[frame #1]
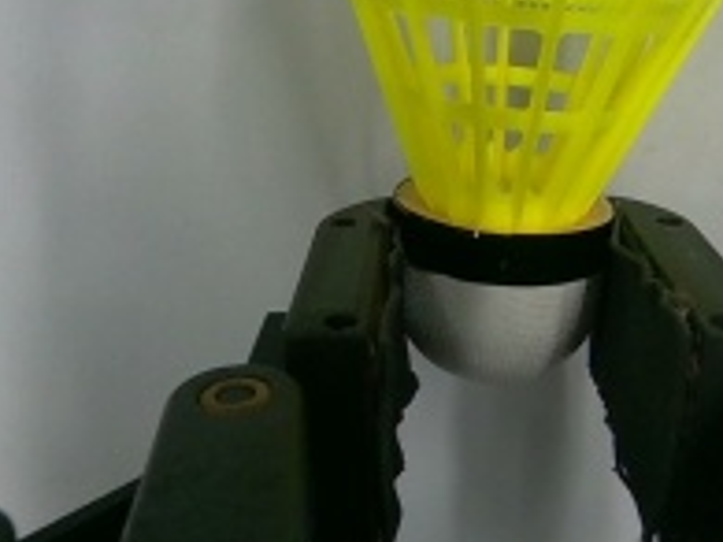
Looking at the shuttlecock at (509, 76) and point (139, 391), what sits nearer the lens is the shuttlecock at (509, 76).
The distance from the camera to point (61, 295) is 6 inches.
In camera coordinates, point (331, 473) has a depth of 3 inches.
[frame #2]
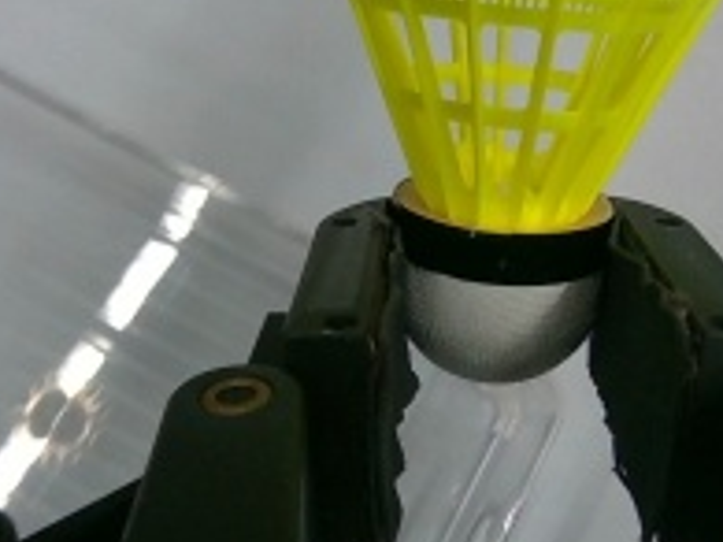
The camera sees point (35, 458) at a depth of 10 inches.
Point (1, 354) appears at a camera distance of 11 inches.
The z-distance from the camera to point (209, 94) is 11 inches.
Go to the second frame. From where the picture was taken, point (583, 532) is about 10 inches away.
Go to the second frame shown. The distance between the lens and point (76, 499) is 10 inches.
